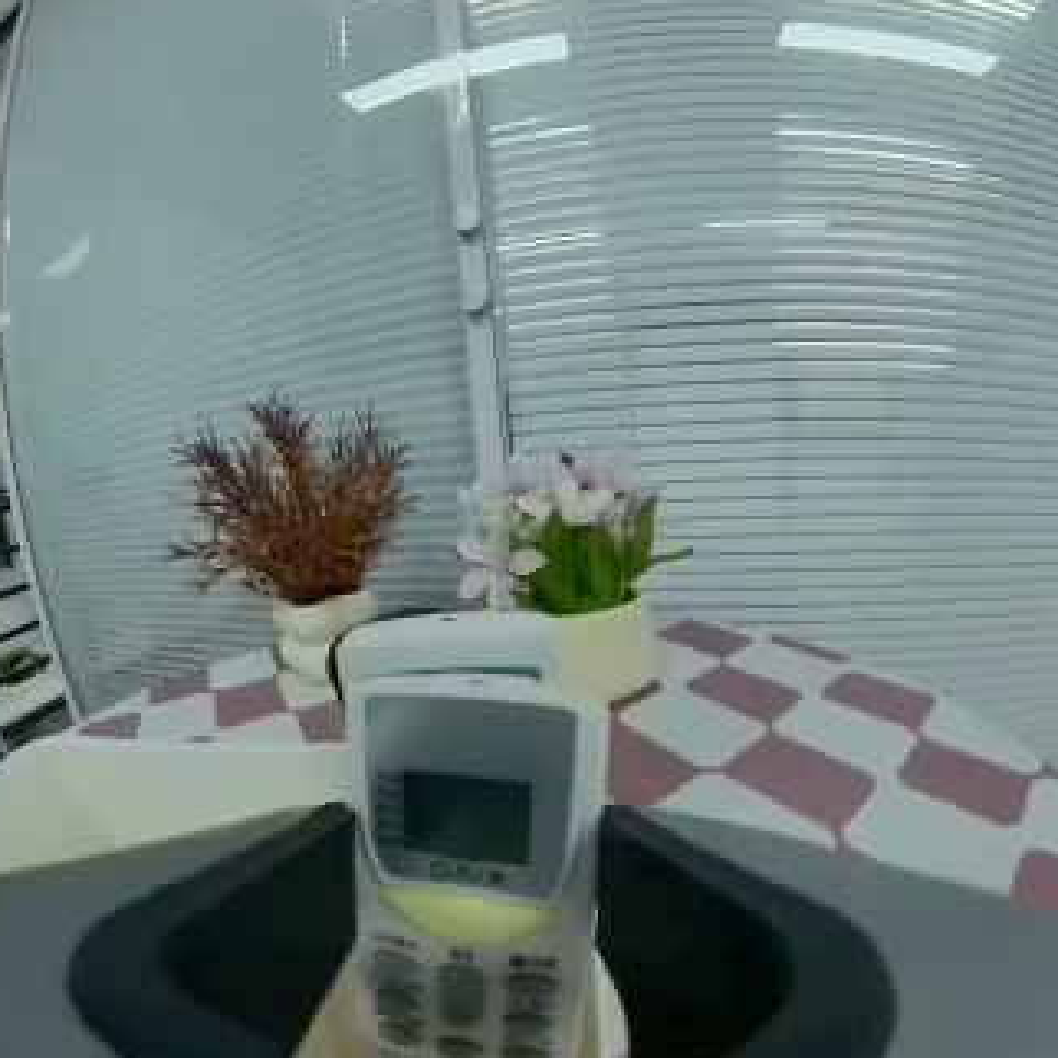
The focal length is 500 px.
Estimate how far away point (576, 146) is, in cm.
46.8
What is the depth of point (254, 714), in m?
0.404
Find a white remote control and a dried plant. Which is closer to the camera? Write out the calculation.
White remote control: pixel (478, 780), depth ≈ 8.3 cm
Dried plant: pixel (297, 510), depth ≈ 41.1 cm
Compare the depths: 8.3 < 41.1
Closer: white remote control
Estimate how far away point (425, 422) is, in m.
0.603
